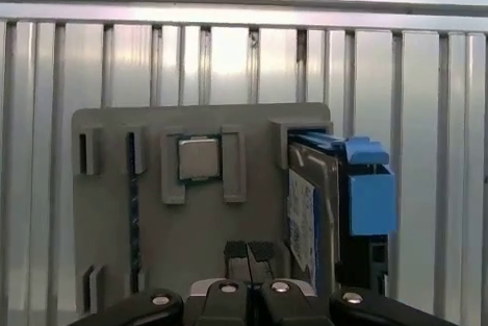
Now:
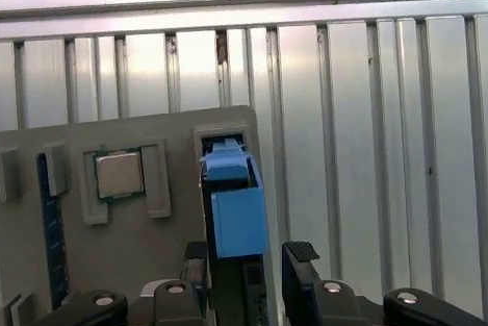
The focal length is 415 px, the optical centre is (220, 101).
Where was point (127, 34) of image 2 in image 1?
[213, 26]
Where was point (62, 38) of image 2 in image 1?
[151, 24]
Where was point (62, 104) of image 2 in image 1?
[146, 87]
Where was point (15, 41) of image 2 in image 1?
[105, 23]
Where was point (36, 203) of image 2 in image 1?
[116, 180]
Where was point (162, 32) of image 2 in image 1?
[247, 27]
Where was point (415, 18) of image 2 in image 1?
[486, 34]
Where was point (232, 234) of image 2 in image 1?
[365, 215]
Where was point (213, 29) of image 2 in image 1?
[295, 28]
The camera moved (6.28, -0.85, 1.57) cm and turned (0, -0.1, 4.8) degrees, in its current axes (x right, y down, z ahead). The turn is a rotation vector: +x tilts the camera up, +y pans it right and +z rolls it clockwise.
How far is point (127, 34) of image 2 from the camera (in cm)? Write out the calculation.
In image 1: (213, 26)
Lens distortion: small
With the camera's turn undone = (213, 26) rotated by (0, 0.1, -4.8) degrees = (207, 27)
Parallax in x = 207 - 127 = 80 px
Pixels from centre = 207 - 220 = -13 px
Depth = (focal length · move right - pixels from centre · move ahead) / parallax = (415 · 6.28 - (-13) · 1.57) / 80 = (2606.2 - (-20.41)) / 80 = 2626.61 / 80 = 32.8 cm
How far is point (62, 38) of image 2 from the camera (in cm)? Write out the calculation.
In image 1: (151, 24)
Lens distortion: small
With the camera's turn undone = (151, 24) rotated by (0, 0.1, -4.8) degrees = (146, 30)
Parallax in x = 146 - 62 = 84 px
Pixels from centre = 146 - 220 = -74 px
Depth = (focal length · move right - pixels from centre · move ahead) / parallax = (415 · 6.28 - (-74) · 1.57) / 84 = (2606.2 - (-116.18)) / 84 = 2722.38 / 84 = 32.4 cm
